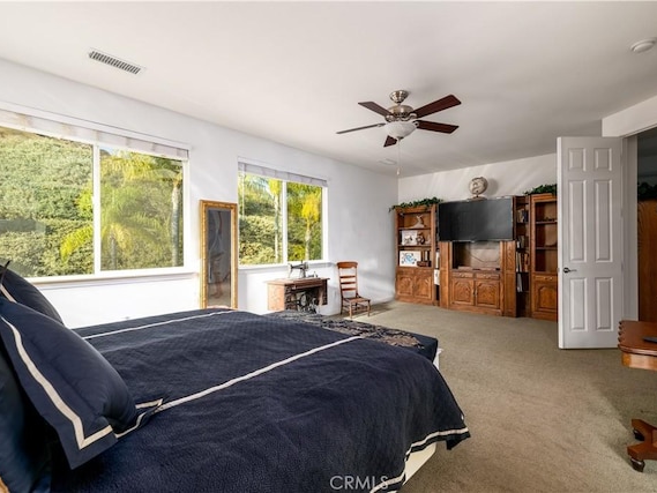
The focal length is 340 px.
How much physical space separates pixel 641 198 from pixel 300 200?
14.7ft

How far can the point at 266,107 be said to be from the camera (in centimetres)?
355

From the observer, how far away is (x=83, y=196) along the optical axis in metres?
3.13

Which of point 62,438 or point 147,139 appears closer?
point 62,438

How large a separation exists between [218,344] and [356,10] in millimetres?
2108

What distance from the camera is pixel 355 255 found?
20.3 ft

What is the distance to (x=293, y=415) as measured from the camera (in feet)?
3.45

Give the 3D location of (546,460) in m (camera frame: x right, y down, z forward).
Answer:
(1.22, 1.19, 1.92)

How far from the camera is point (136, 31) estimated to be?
2263 millimetres

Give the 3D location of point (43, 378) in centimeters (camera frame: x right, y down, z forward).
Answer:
(-67, 31, 77)

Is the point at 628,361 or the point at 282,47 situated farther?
the point at 282,47

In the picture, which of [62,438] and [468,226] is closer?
[62,438]

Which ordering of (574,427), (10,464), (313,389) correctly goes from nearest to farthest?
(10,464) → (313,389) → (574,427)

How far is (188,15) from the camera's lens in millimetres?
2117

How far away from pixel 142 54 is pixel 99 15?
0.45 meters

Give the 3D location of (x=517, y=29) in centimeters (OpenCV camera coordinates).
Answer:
(128, -147, 231)

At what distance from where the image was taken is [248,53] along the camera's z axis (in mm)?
2539

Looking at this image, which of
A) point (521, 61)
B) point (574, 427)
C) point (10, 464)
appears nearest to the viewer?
point (10, 464)

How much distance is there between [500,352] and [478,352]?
0.24 m

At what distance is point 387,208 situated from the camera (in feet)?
23.0

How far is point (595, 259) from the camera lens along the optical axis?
3817 millimetres

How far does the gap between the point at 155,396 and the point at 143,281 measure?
104 inches

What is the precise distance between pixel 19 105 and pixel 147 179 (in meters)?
1.15
